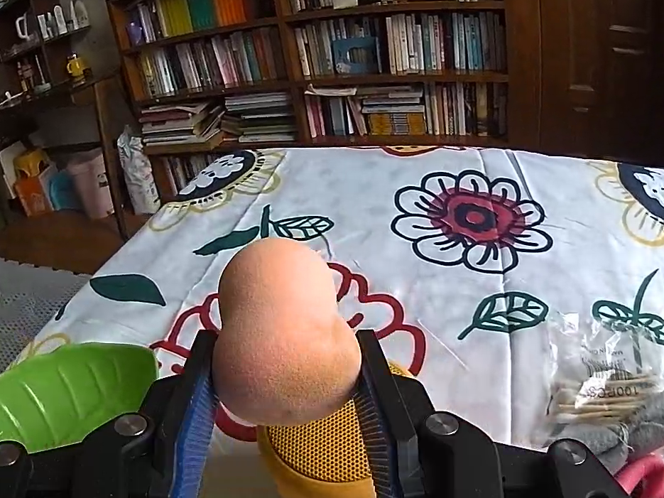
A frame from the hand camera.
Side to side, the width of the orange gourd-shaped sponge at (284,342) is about 3.2 cm.
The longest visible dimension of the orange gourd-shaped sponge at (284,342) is 4.9 cm.
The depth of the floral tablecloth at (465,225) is 36.7 cm.
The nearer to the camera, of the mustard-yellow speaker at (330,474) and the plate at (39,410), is the mustard-yellow speaker.
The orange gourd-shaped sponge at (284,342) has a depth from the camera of 9.9 cm.
